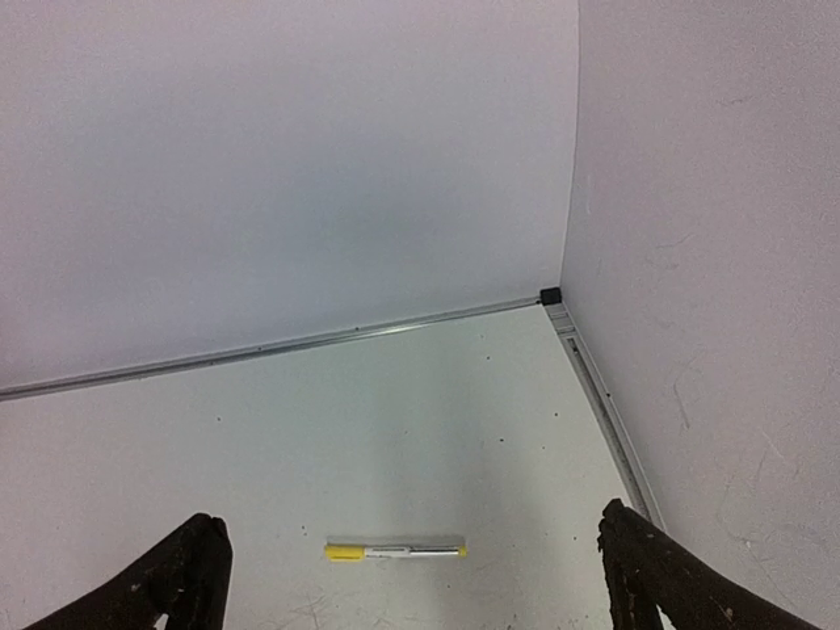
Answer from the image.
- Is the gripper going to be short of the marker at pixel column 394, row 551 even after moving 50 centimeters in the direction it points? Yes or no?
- no
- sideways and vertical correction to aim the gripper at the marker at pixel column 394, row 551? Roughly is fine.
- 2 centimeters to the left and 31 centimeters down
